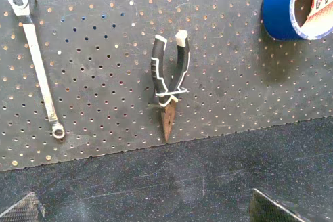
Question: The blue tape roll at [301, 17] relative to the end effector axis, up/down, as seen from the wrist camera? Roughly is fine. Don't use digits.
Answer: Three inches up.

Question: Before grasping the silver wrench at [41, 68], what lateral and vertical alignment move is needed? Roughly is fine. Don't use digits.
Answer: Six inches left; zero inches up.

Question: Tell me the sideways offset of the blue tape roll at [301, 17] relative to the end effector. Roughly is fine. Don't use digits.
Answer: Nine inches right.

